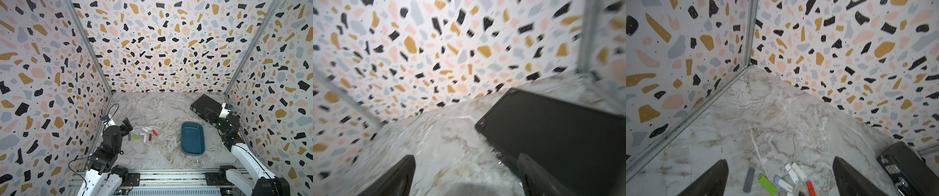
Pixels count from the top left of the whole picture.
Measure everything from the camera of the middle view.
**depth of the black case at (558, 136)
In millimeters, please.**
232 mm.

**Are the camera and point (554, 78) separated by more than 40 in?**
No.

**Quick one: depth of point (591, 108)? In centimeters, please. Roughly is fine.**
24 cm.

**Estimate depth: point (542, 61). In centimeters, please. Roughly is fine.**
45 cm.

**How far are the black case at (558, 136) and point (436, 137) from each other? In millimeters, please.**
413 mm.

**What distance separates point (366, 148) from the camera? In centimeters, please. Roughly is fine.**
65 cm.

